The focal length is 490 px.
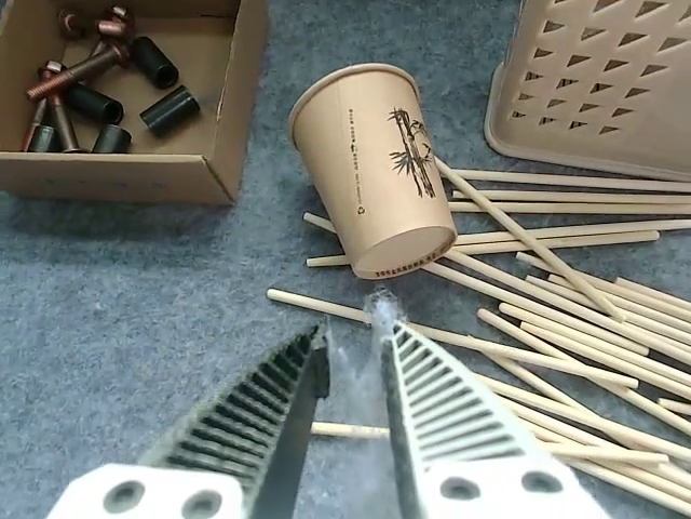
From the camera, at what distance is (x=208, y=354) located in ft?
0.885

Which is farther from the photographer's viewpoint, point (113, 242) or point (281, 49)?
point (281, 49)

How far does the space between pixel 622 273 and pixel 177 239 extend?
9.97 inches

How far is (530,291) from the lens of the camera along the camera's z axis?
0.257m

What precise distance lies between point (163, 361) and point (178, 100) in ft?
0.532

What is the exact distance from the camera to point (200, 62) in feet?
1.111

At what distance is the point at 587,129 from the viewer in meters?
0.260

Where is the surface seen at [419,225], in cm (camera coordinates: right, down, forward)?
(3.3, -1.5, 21.3)

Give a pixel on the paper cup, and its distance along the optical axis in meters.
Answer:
(373,173), 0.221 meters

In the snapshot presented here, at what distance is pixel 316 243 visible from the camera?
0.939 ft

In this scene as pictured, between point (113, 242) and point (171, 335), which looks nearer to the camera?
point (171, 335)

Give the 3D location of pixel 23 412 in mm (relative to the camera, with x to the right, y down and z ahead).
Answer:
(-177, 84, 268)

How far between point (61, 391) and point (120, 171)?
126mm

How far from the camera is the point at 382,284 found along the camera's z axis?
27.4 centimetres

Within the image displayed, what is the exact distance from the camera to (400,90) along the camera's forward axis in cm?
24.1

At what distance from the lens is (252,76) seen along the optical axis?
314 mm

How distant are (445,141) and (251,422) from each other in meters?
0.246

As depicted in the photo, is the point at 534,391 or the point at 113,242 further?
the point at 113,242
